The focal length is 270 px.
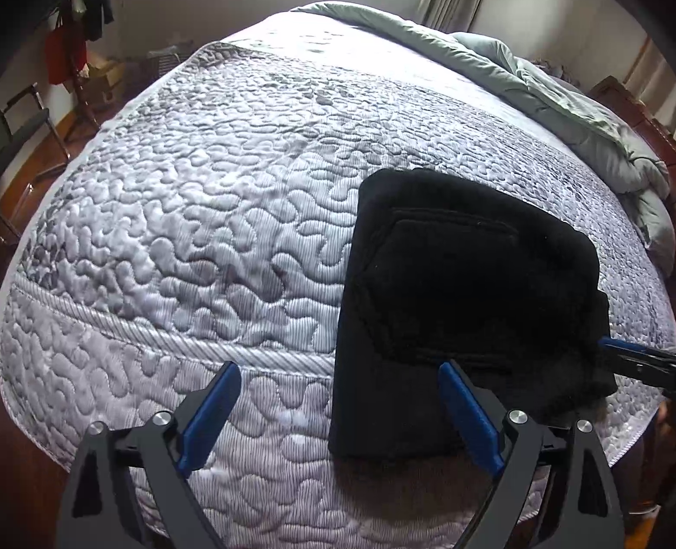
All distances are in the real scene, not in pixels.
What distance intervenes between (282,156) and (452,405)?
0.262 metres

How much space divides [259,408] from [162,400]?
0.067 metres

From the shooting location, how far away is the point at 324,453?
13.8cm

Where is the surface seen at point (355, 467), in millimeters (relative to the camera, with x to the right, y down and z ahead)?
(11, 121, 134)

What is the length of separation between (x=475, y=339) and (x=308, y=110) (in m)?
0.338

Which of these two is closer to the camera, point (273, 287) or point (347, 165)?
point (273, 287)

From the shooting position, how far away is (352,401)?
0.136 metres

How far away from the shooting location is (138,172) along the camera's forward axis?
210 mm

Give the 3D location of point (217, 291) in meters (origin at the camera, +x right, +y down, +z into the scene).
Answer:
(-0.086, 0.012, 0.176)

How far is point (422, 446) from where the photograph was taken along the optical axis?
0.375 ft

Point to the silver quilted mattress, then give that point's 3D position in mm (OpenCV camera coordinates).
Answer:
(187,235), at (-119, -32, 186)

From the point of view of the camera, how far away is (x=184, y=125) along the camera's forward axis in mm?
266

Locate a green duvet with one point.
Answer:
[577,106]

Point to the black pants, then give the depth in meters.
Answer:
(465, 297), 0.145 meters

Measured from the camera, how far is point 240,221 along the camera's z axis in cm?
20.0

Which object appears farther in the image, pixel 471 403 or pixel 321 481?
pixel 321 481

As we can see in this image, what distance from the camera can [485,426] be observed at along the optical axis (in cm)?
6.3

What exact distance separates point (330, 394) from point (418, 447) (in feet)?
0.222

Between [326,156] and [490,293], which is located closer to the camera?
[490,293]

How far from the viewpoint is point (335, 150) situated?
0.271 m
